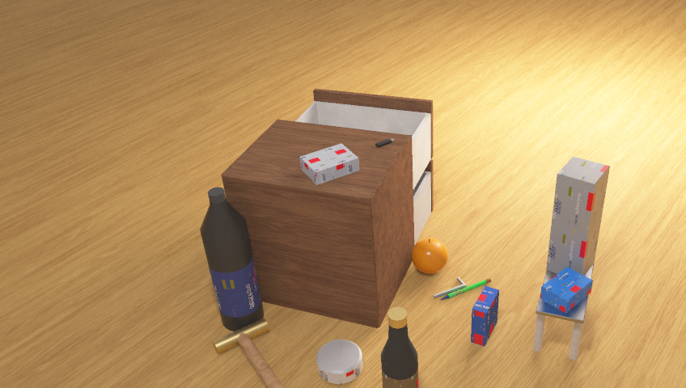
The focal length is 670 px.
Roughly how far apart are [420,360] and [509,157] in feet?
2.584

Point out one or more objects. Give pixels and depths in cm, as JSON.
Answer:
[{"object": "pen", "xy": [467, 288], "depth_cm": 139.7}, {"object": "box", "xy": [329, 163], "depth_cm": 121.9}, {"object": "can", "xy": [339, 361], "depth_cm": 122.0}]

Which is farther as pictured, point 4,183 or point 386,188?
point 4,183

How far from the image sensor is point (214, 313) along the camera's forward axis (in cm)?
140.6

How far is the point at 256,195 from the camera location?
1.261m

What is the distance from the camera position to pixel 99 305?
145.4 cm

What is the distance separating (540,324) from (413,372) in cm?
28.5

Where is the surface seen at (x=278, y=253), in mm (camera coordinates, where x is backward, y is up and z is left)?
(-1324, -118, 127)

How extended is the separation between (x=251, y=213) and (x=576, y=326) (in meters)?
0.630

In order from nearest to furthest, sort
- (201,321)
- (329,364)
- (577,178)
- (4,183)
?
(577,178) → (329,364) → (201,321) → (4,183)

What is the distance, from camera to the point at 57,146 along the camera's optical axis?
211.0cm

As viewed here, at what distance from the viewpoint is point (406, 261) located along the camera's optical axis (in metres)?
1.452

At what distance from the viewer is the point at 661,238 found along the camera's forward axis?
1.497 metres

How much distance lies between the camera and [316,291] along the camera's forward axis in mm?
1342

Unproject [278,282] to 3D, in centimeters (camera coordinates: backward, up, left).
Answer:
(-137.1, -18.2, 13.2)

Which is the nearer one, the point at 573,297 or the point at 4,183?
the point at 573,297

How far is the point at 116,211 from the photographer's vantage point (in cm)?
176.7

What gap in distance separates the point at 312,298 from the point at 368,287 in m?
0.140
